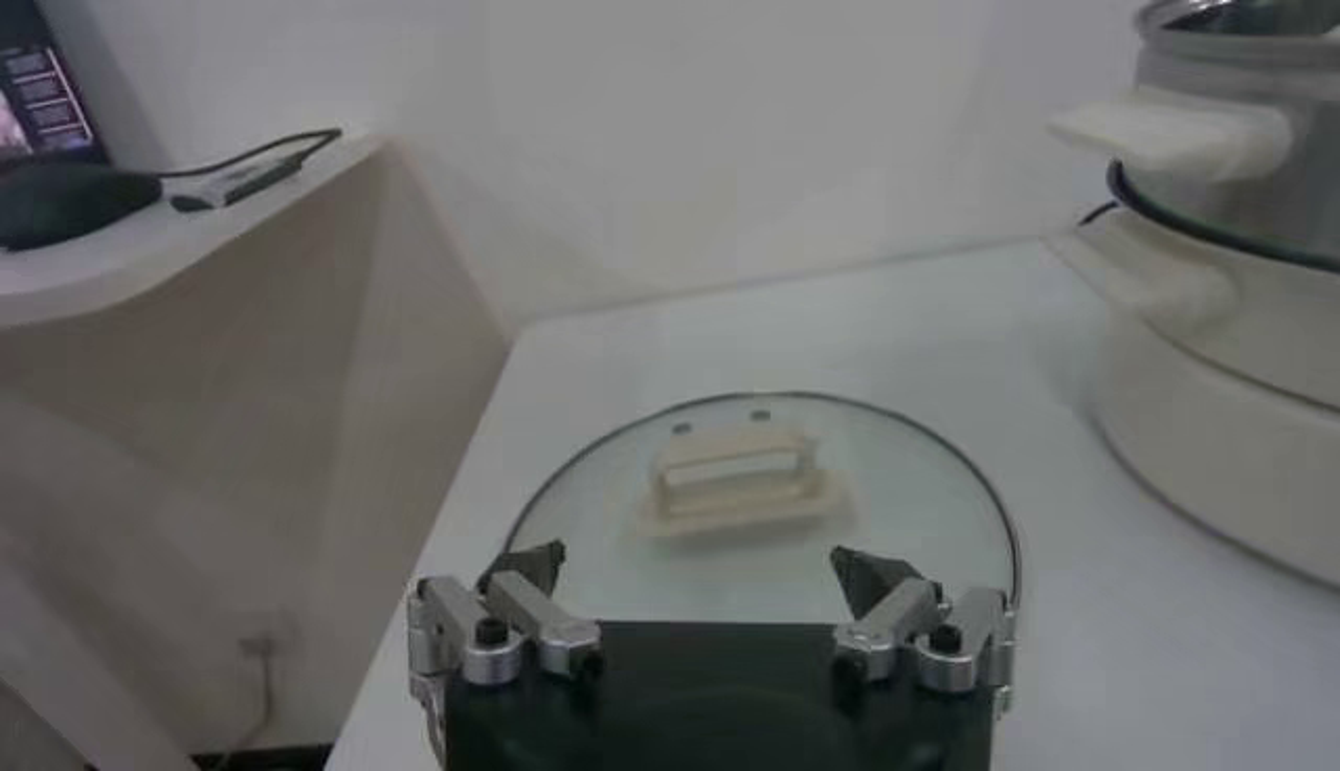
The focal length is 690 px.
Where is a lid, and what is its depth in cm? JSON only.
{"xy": [700, 510], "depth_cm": 36.9}
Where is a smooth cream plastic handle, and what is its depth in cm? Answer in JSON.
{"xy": [1207, 141], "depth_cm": 24.3}
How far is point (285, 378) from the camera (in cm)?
75.4
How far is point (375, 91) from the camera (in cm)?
59.8
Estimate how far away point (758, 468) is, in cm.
36.7
